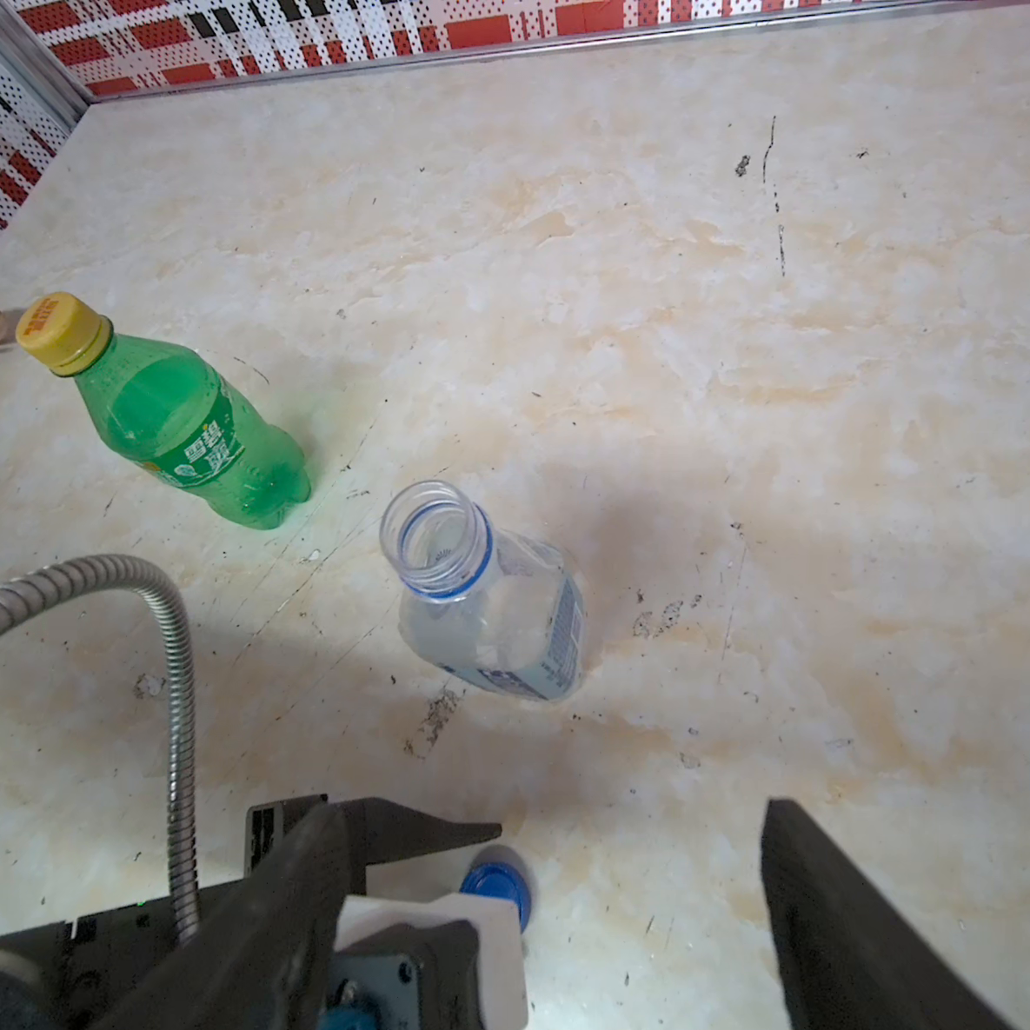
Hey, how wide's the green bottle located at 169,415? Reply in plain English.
From the image, the width of the green bottle located at 169,415 is estimated at 59 mm.
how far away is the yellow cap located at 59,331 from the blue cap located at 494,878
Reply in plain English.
The estimated distance from the yellow cap located at 59,331 to the blue cap located at 494,878 is 295 mm.
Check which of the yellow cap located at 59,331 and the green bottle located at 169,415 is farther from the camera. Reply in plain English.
Given the yellow cap located at 59,331 and the green bottle located at 169,415, the farther one from the lens is the green bottle.
